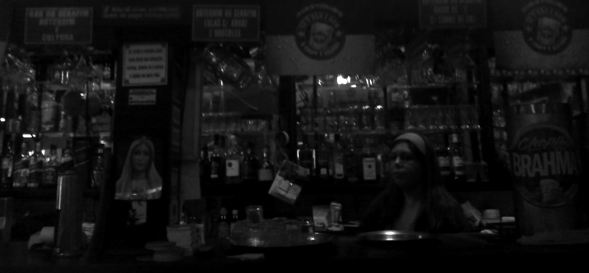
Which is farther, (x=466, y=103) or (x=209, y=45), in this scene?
(x=466, y=103)

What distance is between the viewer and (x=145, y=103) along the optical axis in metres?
1.79

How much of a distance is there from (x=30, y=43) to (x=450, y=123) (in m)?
2.85

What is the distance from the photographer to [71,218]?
130 cm

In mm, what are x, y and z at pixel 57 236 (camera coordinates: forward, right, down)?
(1262, -656, 278)

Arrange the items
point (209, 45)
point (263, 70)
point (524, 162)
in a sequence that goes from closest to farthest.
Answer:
point (524, 162), point (209, 45), point (263, 70)

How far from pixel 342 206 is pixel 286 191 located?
4.23 ft

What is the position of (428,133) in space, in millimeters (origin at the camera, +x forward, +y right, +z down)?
(3602, 1059, -21)

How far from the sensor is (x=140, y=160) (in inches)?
68.7

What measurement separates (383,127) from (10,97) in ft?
9.90

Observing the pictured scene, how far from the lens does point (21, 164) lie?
11.7 feet

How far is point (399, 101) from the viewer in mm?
3643

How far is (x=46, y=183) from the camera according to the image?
3506 millimetres

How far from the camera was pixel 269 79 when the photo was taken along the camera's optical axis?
11.9ft

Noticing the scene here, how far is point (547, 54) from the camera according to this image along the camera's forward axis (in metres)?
1.87

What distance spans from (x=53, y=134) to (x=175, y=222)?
235cm

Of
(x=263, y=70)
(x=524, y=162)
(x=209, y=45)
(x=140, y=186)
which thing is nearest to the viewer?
(x=524, y=162)

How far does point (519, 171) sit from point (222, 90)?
2868 mm

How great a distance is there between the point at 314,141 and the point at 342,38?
177cm

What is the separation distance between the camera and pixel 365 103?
373 cm

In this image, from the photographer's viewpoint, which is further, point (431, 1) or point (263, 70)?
point (263, 70)

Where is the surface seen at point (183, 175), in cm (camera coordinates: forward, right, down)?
(200, -49, 17)

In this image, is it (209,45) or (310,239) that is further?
(209,45)
